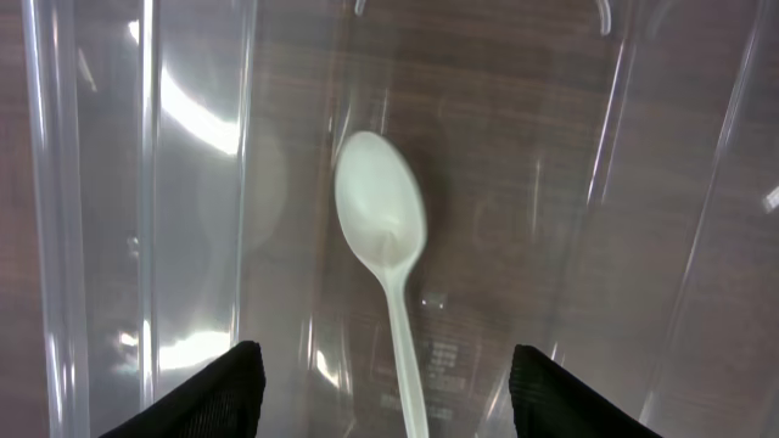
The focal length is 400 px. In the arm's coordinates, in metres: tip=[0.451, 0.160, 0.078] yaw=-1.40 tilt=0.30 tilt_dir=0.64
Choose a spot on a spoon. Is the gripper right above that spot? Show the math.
Spoon: pixel (387, 237)
Where the gripper would land: (410, 268)
Offset right in the picture ≈ -0.010 m
Offset up in the picture ≈ 0.014 m
Picture right, in the arm's axes = (cos(yaw), sin(yaw)) = (cos(-1.40), sin(-1.40)) = (0.170, -0.985)
Picture up, in the arm's axes = (-sin(yaw), cos(yaw)) = (0.985, 0.170)
Move = offset right × picture right + offset up × picture up = -0.010 × (0.170, -0.985) + 0.014 × (0.985, 0.170) = (0.012, 0.012) m
Goal = tip + move = (0.451, 0.160) + (0.012, 0.012) = (0.463, 0.172) m
Distance to move = √(0.012² + 0.012²) = 0.017 m
Lined up (within 0.02 m)? 0.017 < 0.02, so yes
